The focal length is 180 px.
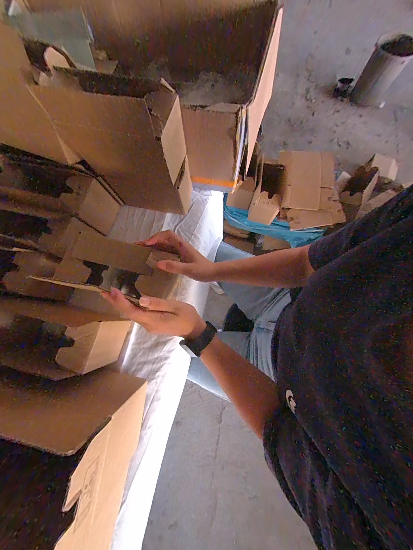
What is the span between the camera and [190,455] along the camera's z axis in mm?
934

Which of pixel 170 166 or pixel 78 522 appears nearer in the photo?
pixel 78 522

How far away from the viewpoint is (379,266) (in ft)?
0.919

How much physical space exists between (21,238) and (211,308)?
84.6 centimetres

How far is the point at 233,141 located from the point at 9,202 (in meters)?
0.474

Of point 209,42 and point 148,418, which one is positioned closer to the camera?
point 148,418

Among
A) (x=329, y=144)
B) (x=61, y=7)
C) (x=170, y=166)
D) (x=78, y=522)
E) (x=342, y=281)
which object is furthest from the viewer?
(x=329, y=144)

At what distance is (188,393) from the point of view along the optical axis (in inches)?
39.63

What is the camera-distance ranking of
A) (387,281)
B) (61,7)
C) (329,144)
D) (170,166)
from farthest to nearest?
(329,144) > (61,7) > (170,166) > (387,281)

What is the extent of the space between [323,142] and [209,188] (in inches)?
55.95

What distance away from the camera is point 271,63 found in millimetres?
448

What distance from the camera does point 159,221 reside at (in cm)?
50.5

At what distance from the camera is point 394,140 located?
1.401 m

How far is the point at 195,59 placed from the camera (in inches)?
20.21

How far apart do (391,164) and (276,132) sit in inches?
31.38

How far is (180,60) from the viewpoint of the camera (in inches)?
20.81

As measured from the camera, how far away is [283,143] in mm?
1369

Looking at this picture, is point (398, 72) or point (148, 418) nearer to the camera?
point (148, 418)

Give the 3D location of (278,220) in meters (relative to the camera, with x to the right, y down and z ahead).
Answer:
(0.301, -0.226, 0.741)

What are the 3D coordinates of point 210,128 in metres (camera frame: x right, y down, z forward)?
(0.008, -0.284, 0.344)

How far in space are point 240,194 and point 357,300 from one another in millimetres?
554

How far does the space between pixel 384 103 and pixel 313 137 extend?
0.766 metres

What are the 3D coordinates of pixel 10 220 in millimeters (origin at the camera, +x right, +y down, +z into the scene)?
(-400, -112, 364)
